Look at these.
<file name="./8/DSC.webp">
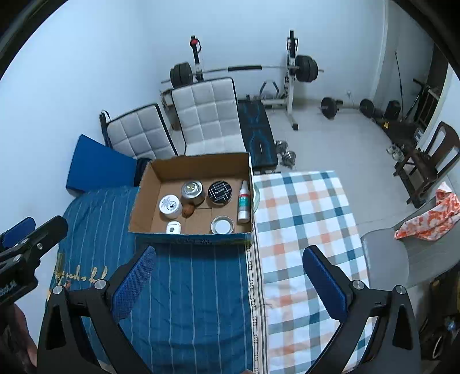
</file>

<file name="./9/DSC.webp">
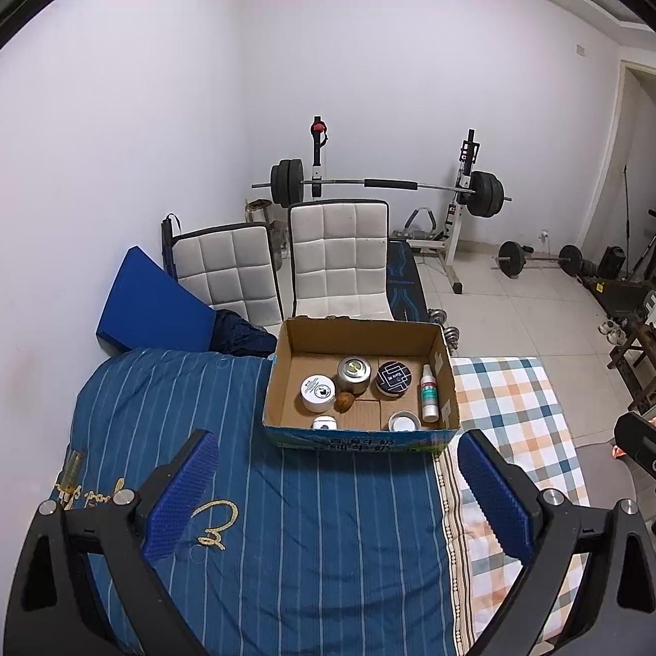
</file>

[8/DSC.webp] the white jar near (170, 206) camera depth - 498 millimetres
